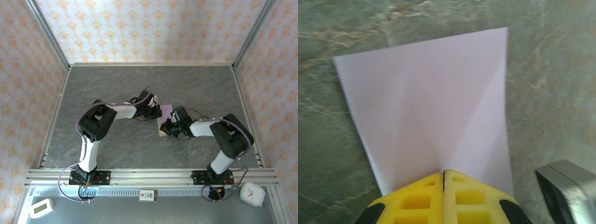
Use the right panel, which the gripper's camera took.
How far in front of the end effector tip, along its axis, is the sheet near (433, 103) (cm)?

1.3 cm

